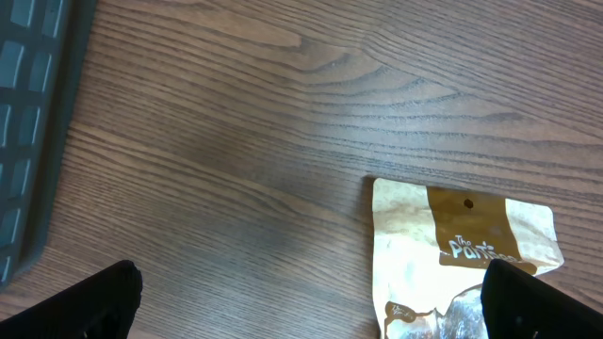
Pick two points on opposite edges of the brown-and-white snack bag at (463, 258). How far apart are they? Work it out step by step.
Real size: about 15.3 cm
Opposite edges: (373, 258), (562, 258)
Size in the image = 562 - 373 = 189 px
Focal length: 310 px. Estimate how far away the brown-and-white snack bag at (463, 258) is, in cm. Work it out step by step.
Distance = focal length * real size / size in the image = 310 * 15.3 / 189 = 25.1 cm
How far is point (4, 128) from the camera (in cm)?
18.1
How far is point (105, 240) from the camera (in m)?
0.264
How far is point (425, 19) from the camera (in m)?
0.240
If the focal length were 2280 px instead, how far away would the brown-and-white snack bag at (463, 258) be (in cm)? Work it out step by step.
Distance = focal length * real size / size in the image = 2280 * 15.3 / 189 = 184.6 cm
